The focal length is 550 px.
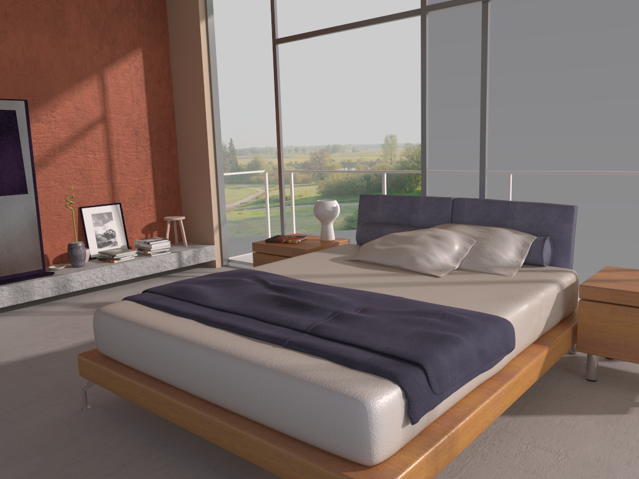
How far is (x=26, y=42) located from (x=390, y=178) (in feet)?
65.1

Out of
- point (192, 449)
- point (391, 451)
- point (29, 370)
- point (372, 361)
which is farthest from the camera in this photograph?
point (29, 370)

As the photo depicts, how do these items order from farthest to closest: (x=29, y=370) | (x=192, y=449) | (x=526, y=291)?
1. (x=29, y=370)
2. (x=526, y=291)
3. (x=192, y=449)

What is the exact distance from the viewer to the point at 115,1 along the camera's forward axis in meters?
5.85

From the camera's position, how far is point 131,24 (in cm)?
601

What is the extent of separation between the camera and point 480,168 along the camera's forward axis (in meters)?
4.31

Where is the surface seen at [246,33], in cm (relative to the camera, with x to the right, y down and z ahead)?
(-293, -823, 2215)

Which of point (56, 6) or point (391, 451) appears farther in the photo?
point (56, 6)

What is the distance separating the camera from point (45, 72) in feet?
17.6

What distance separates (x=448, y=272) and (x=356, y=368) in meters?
1.55

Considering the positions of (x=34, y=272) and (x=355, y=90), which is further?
(x=355, y=90)

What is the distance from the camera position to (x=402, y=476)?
1.79 metres

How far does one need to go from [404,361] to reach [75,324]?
3.37m

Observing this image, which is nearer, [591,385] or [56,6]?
[591,385]

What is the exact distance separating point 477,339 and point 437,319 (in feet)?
0.71

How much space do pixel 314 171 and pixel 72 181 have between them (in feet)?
8.49

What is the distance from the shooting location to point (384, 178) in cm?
578

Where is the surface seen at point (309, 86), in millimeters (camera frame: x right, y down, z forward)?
(-401, -6344, 22916)

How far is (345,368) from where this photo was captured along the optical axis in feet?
6.58

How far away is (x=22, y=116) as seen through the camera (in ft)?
16.0

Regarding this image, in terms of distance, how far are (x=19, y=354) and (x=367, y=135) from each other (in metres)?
20.9

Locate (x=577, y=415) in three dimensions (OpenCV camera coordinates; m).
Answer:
(1.28, 0.87, 2.75)

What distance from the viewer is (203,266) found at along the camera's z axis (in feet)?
21.6
